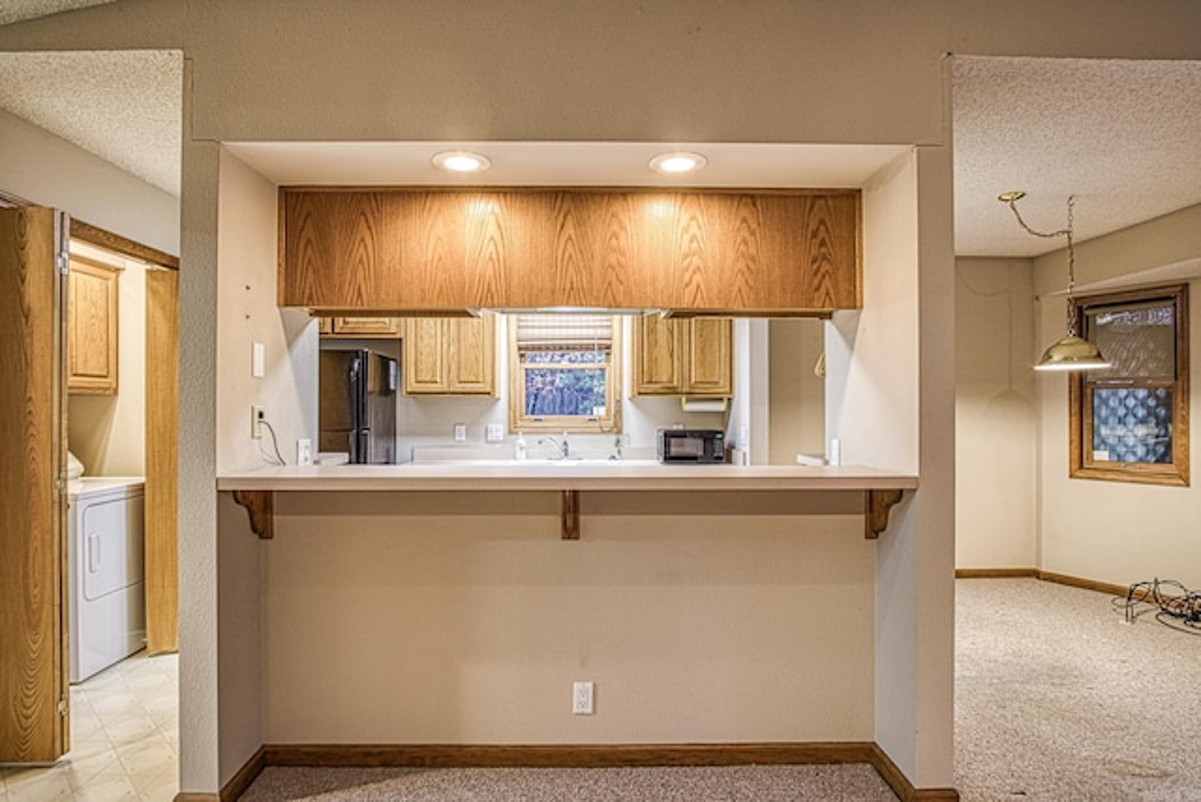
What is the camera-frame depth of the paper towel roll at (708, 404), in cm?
522.3
